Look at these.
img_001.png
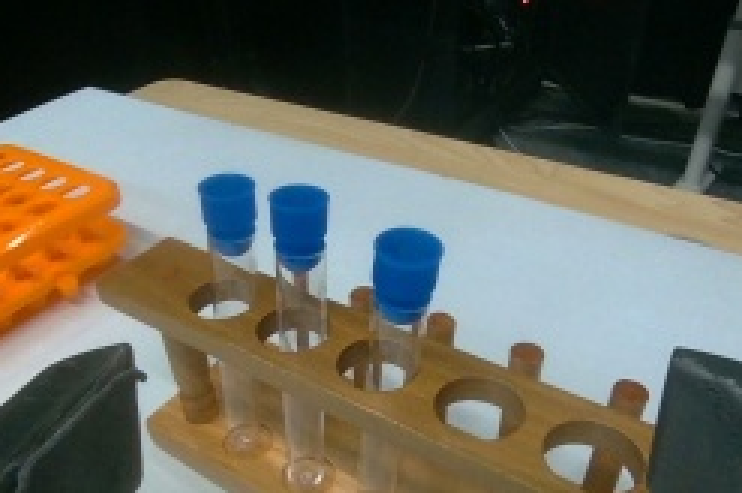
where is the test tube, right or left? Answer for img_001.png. Left
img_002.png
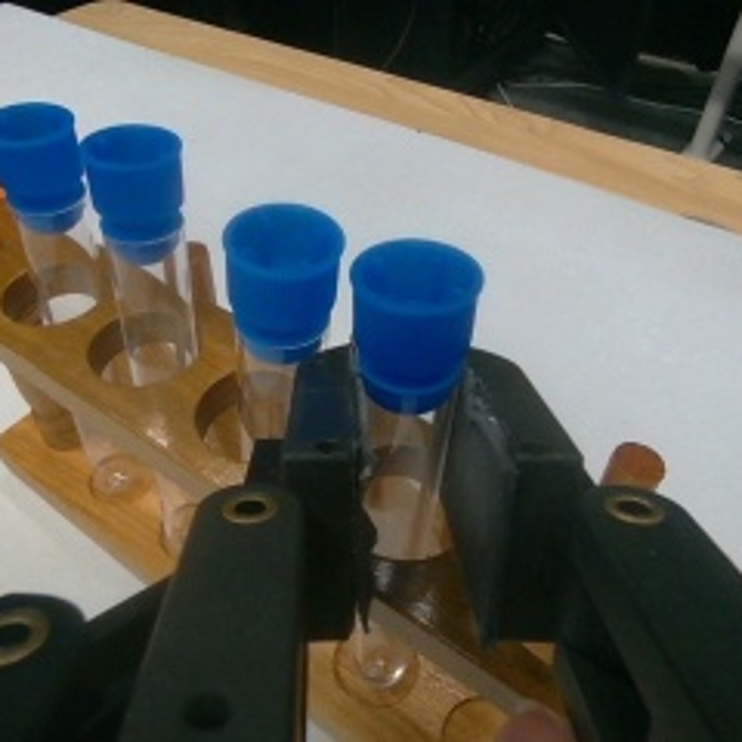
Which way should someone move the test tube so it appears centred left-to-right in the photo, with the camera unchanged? Right
